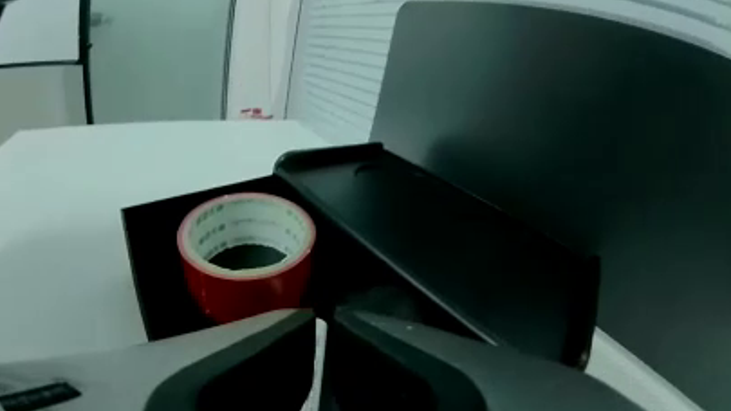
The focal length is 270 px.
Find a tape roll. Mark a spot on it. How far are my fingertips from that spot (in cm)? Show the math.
Where the fingertips would meet: at (310, 298), depth ≈ 10.7 cm
Tape roll: at (246, 246), depth ≈ 21.8 cm
Ahead = object depth - fingertip depth = 21.8 - 10.7 = 11.1 cm
Right of the fingertips ≈ -6.0 cm
Down from the fingertips ≈ 1.0 cm
Straight-line distance = √(ahead² + right² + down²) = √(11.1² + (-6.0)² + 1.0²) = 12.7 cm
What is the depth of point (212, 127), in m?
0.53
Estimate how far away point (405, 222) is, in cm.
18.4
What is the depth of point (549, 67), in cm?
18.8
